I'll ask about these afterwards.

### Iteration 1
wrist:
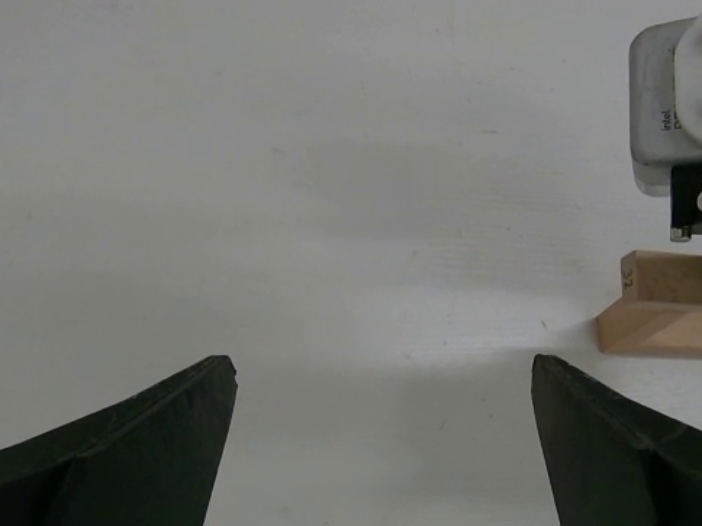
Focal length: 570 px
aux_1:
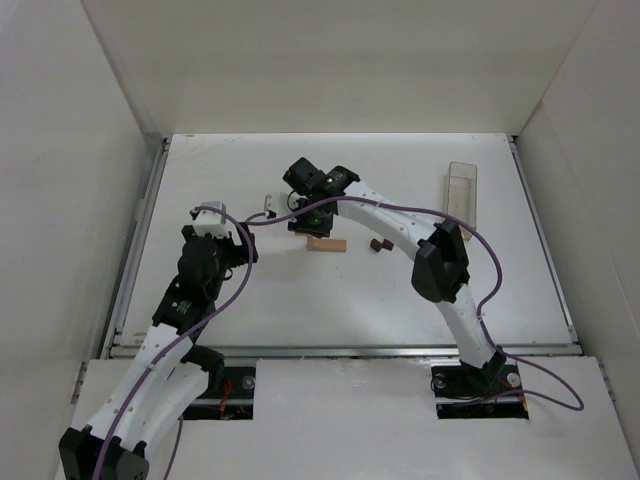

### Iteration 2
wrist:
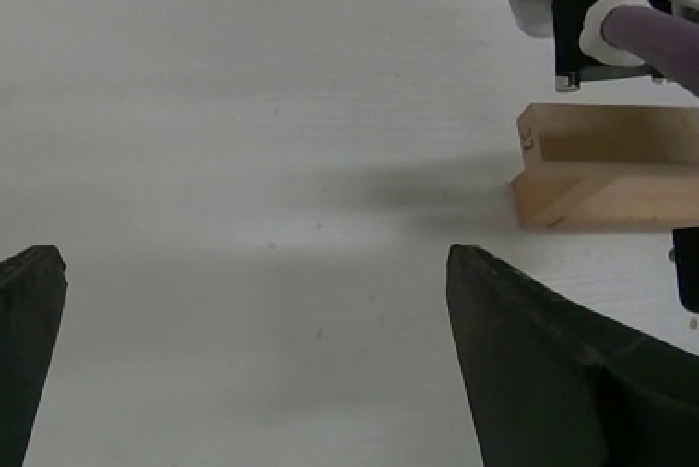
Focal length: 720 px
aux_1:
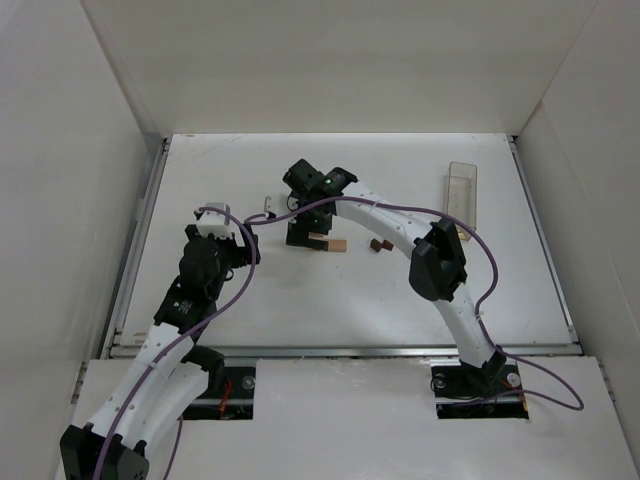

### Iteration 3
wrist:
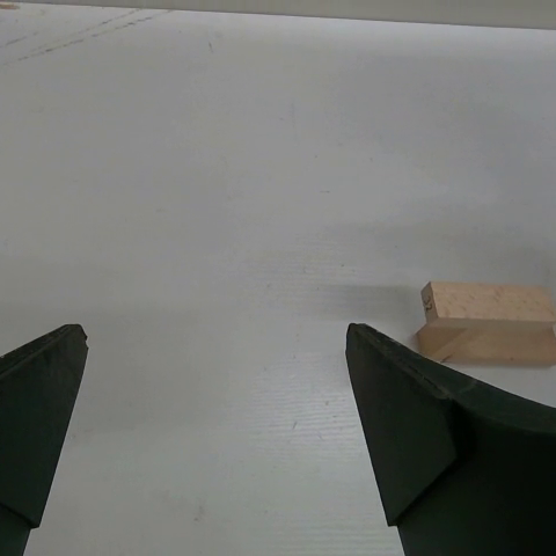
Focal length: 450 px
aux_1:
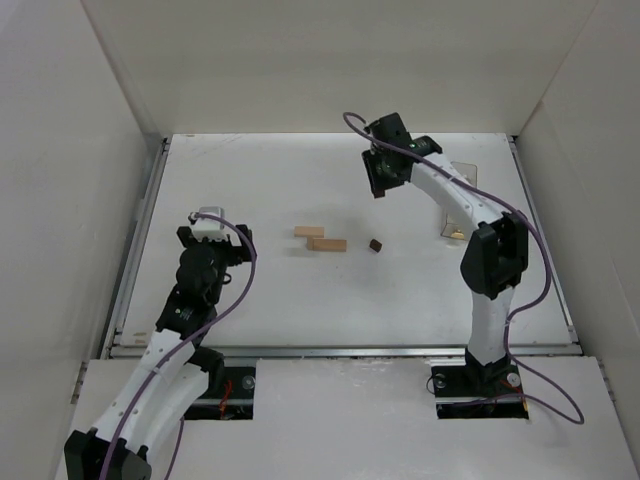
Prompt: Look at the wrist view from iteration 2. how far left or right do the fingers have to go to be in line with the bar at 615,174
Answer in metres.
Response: right by 0.13 meters

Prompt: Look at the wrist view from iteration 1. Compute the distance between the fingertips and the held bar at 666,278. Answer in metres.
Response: 0.19 meters

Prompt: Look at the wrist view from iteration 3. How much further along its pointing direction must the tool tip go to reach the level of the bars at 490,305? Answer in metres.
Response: 0.08 meters

